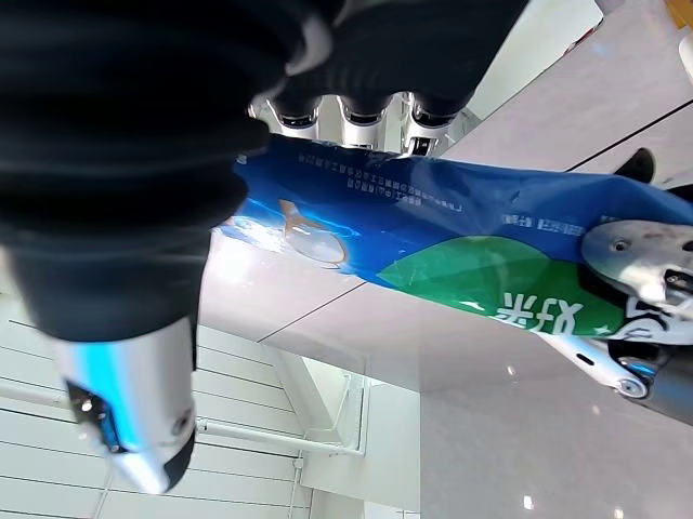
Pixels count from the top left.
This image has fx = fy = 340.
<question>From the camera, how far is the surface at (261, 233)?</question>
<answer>Maybe 5.7 in.</answer>
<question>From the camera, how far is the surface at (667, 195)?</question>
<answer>Maybe 4.5 in.</answer>
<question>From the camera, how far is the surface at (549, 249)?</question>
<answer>Maybe 4.8 in.</answer>
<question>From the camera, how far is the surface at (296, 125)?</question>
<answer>Maybe 6.1 in.</answer>
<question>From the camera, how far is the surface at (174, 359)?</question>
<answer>Maybe 2.9 in.</answer>
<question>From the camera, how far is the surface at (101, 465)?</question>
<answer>Maybe 61.8 in.</answer>
